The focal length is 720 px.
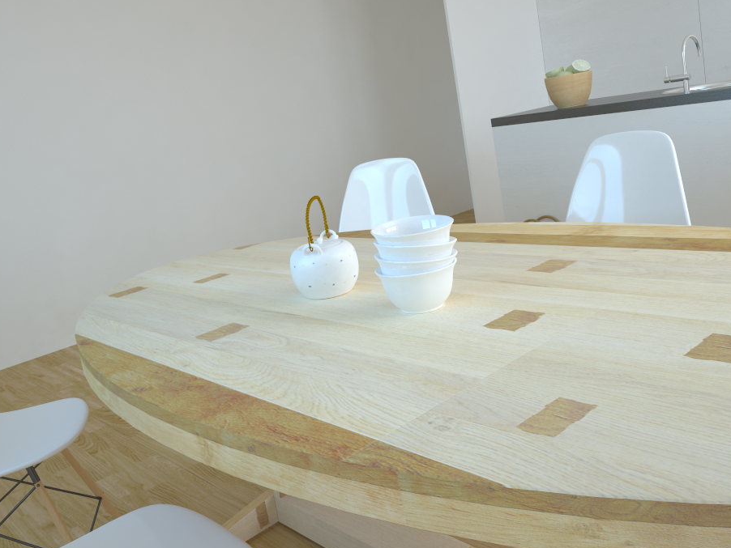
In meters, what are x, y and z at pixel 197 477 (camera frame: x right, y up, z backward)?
(-0.56, -0.67, -2.43)

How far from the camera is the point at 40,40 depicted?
13.3 ft

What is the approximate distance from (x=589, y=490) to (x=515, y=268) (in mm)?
850

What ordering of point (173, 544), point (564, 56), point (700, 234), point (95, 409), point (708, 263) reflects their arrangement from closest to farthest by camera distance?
point (173, 544), point (708, 263), point (700, 234), point (95, 409), point (564, 56)

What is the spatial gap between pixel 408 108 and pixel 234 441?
5.42m

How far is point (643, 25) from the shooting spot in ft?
14.7

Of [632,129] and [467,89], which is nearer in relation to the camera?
[632,129]

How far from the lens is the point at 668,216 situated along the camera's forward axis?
2.05 metres

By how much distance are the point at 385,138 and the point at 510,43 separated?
4.78 ft

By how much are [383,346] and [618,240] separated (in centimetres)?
70

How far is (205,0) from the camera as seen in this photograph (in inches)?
186

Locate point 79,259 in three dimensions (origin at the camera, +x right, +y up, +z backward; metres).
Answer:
(-1.73, 0.09, -4.31)

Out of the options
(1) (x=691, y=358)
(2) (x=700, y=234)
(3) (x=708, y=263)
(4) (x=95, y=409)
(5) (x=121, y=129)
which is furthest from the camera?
(5) (x=121, y=129)

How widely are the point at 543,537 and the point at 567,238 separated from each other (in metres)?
1.07

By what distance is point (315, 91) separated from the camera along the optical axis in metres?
5.41

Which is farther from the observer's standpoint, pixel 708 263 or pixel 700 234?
pixel 700 234

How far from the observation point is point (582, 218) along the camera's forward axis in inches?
88.5

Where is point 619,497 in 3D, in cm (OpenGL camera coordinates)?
(23, -20, -67)

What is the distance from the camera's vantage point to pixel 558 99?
3.14 m

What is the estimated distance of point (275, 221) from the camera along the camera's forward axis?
5246 millimetres

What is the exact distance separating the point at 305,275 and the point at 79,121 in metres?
3.32

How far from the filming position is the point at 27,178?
4079 mm
